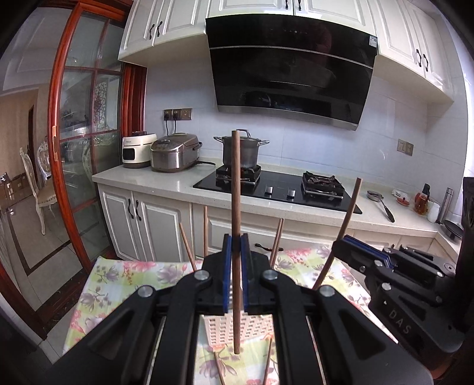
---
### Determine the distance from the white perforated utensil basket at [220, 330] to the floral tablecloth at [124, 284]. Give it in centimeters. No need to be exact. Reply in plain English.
About 31 cm apart.

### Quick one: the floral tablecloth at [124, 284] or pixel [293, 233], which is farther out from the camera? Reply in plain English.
The more distant is pixel [293, 233].

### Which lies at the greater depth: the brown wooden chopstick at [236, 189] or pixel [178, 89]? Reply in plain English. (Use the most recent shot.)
Pixel [178, 89] is the more distant one.

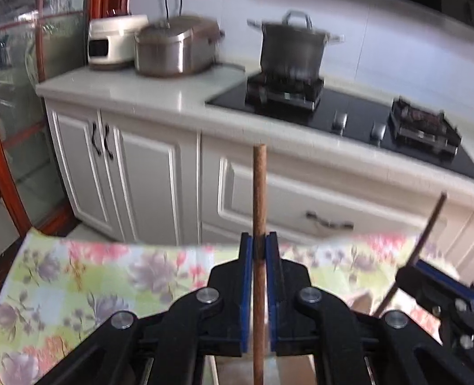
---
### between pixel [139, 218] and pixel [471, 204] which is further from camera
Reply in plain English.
Pixel [139, 218] is further away.

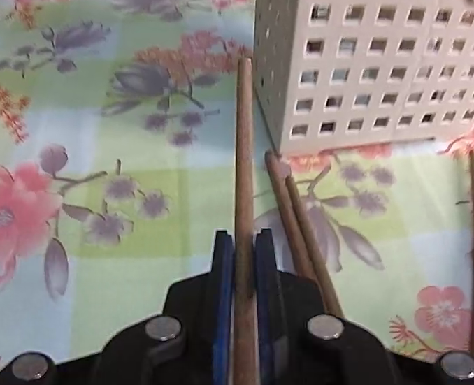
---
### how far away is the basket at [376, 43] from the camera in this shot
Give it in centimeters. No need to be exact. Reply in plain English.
The camera is 20 cm from the basket at [376, 43].

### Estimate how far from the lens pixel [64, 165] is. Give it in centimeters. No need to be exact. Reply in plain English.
24 cm or so.

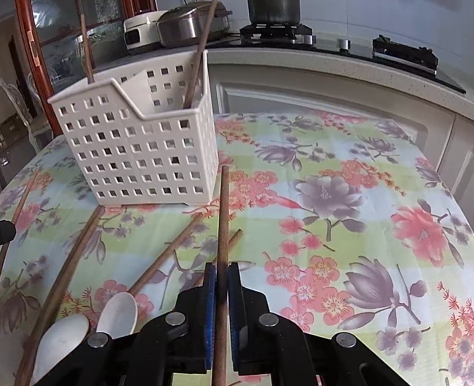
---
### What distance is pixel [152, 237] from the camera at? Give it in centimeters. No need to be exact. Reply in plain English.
23 cm from the camera.

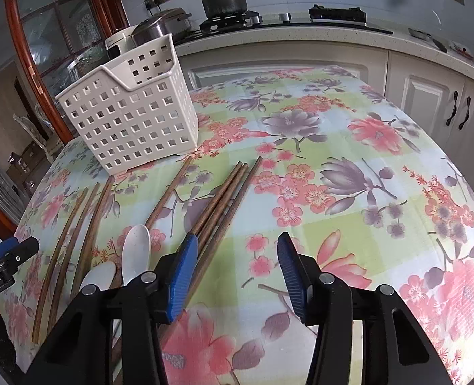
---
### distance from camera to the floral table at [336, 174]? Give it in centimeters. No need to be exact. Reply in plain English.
19 cm, roughly.

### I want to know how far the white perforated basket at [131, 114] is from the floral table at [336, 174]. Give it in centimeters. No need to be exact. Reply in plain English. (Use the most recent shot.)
It comes to 23 cm.

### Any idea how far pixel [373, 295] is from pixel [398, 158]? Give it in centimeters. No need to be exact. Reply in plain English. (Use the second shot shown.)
Close to 34 cm.

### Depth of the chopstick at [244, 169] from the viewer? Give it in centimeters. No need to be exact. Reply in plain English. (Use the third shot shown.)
15 cm.

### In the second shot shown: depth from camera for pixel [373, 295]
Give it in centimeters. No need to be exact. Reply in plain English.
Pixel [373, 295] sits about 38 cm away.

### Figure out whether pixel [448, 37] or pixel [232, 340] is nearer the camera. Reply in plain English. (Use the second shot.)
Pixel [232, 340] is the nearer one.

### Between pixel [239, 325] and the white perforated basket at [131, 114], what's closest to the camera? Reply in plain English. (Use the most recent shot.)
Pixel [239, 325], it seems.

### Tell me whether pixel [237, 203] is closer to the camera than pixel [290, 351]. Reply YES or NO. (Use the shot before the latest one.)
NO

